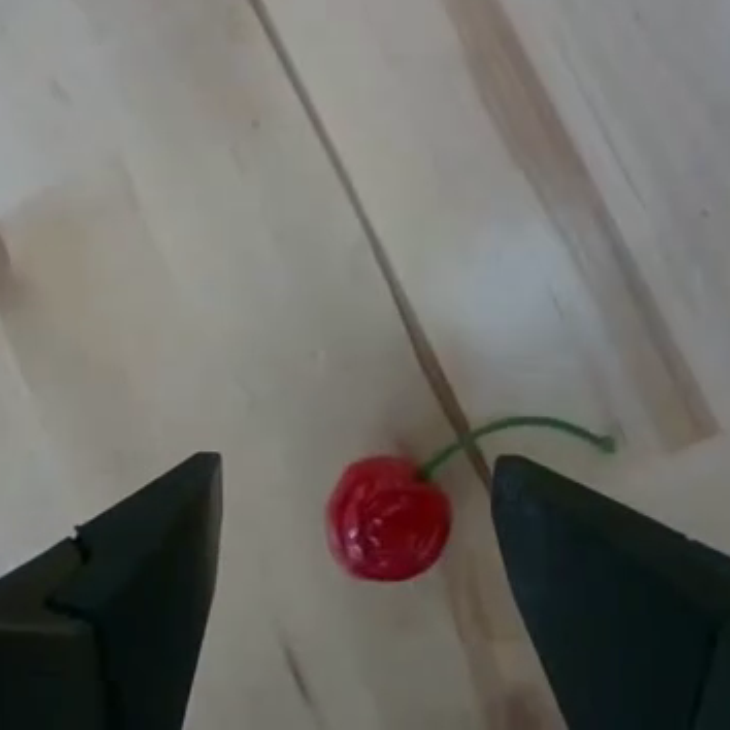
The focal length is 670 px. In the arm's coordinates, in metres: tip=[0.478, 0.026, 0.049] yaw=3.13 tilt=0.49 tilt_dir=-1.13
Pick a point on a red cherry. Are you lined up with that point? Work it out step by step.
Red cherry: at (386, 518)
Where the gripper would land: (387, 465)
Gap right in the picture ≈ 0.000 m
Gap up in the picture ≈ -0.011 m
Picture right, in the arm's axes = (cos(yaw), sin(yaw)) = (cos(3.13), sin(3.13)) = (-1.000, 0.012)
Picture up, in the arm's axes = (-sin(yaw), cos(yaw)) = (-0.012, -1.000)
Move = gap right × picture right + gap up × picture up = 0.000 × (-1.000, 0.012) + (-0.011) × (-0.012, -1.000) = (0.000, 0.011) m
Goal = tip + move = (0.478, 0.026) + (0.000, 0.011) = (0.478, 0.037) m
Length of the move = √(0.000² + 0.011²) = 0.011 m
Lined up (within 0.02 m)? 0.011 < 0.02, so yes
